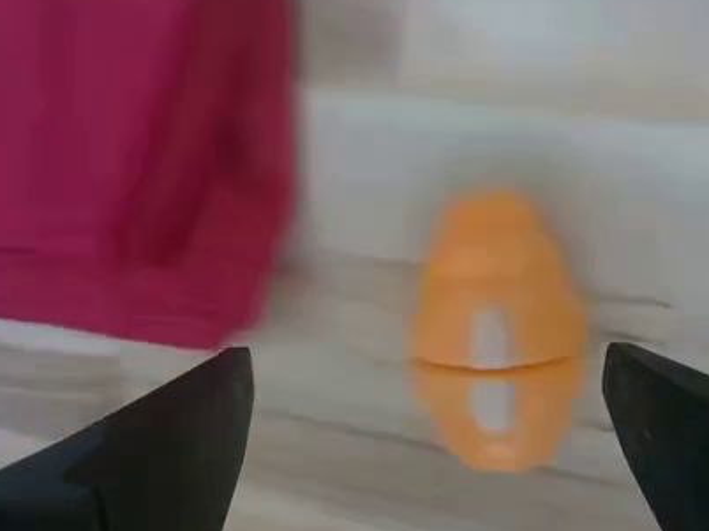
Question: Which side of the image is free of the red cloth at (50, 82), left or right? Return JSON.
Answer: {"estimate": "right"}

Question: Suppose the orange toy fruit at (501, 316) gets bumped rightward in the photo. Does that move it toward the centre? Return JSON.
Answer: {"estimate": "no"}

